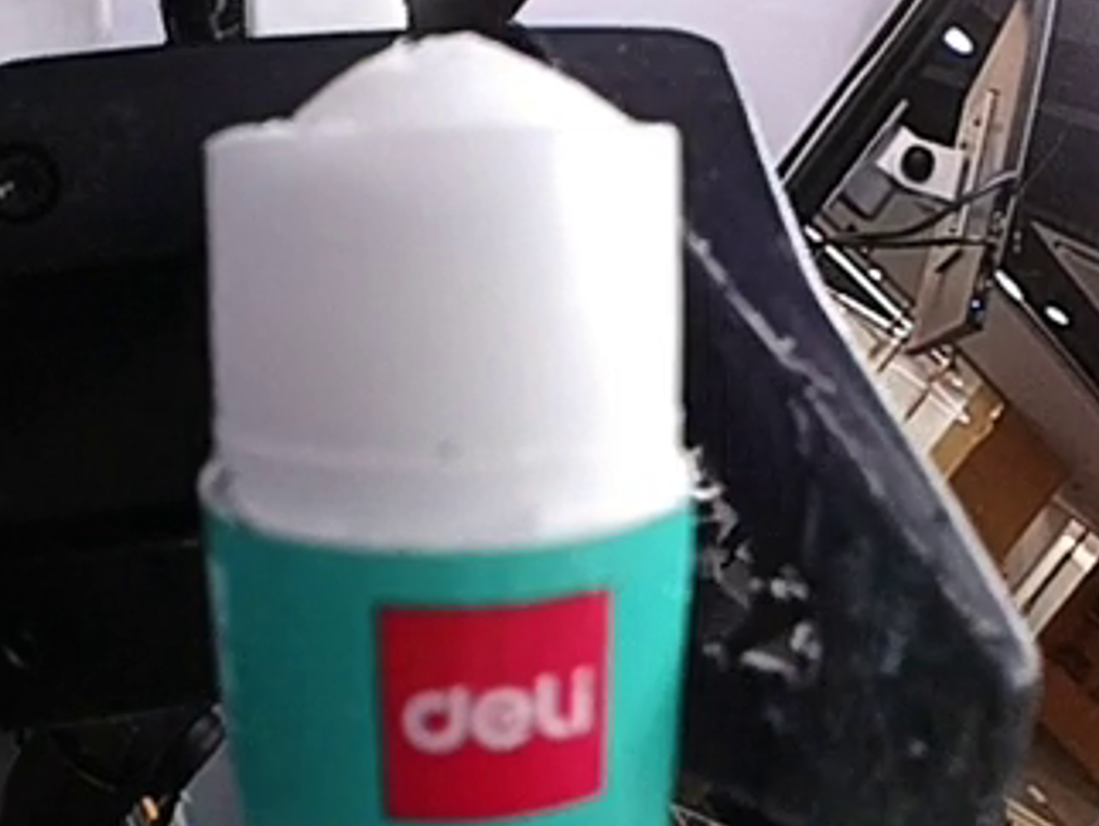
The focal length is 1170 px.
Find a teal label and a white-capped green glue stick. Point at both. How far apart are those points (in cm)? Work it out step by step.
Teal label: at (452, 721), depth ≈ 5.1 cm
White-capped green glue stick: at (445, 250), depth ≈ 4.8 cm
Offset in the image plane ≈ 2.0 cm
Depth offset = 5.1 - 4.8 = 0.3 cm
Straight-line distance = √(offset in the image plane² + depth offset²) = √(2.0² + 0.3²) = 2.0 cm
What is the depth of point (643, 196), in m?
0.050
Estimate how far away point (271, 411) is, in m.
0.052
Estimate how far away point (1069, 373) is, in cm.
519.7
